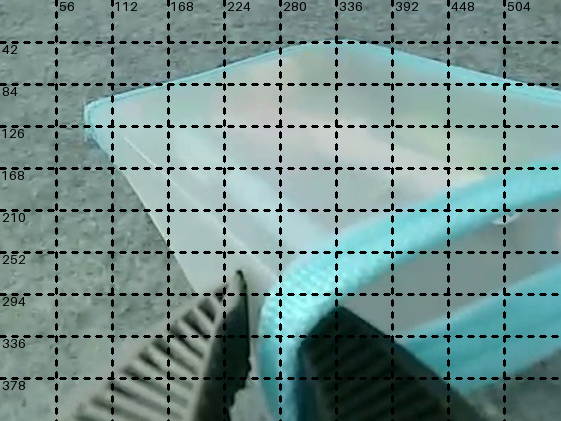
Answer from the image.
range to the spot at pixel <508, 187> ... 0.112 m
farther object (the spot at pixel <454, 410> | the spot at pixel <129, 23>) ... the spot at pixel <129, 23>
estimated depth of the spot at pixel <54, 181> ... 0.281 m
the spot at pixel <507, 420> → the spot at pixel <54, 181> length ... 0.201 m
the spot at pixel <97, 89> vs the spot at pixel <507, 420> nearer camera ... the spot at pixel <507, 420>
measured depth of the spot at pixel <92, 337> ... 0.228 m
